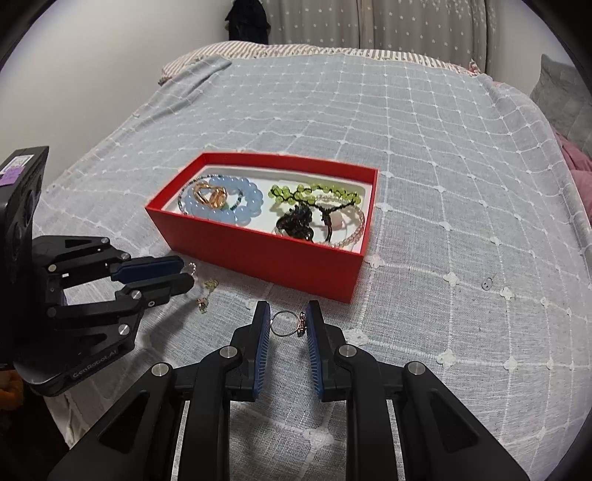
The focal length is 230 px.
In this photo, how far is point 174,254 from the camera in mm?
208

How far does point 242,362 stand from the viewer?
76 mm

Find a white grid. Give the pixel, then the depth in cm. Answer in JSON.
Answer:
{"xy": [425, 166], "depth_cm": 28.4}

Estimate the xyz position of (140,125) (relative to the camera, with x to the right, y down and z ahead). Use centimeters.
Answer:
(-49.2, -41.0, 54.4)

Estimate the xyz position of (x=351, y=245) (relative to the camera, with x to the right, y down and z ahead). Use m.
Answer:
(0.040, -0.003, 0.142)

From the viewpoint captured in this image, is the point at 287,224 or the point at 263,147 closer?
the point at 287,224

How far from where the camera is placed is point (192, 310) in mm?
167

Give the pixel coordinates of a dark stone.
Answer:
(301, 324)

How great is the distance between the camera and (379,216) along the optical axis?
0.22 metres

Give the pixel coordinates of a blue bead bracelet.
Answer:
(226,207)

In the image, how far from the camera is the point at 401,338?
0.457 feet

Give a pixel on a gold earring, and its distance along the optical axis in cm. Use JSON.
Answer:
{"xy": [211, 284], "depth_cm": 18.2}

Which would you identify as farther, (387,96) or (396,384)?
(387,96)

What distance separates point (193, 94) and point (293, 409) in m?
0.94

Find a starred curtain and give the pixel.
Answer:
(370, 25)

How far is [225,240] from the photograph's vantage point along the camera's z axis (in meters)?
0.16

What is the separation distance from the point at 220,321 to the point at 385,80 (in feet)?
2.56

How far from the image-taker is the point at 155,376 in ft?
0.20

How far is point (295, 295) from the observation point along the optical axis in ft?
0.56

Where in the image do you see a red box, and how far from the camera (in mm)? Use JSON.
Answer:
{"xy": [266, 255], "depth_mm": 153}

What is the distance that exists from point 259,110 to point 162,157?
10.34 inches

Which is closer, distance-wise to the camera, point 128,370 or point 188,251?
point 128,370

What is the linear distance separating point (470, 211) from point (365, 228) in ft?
0.65
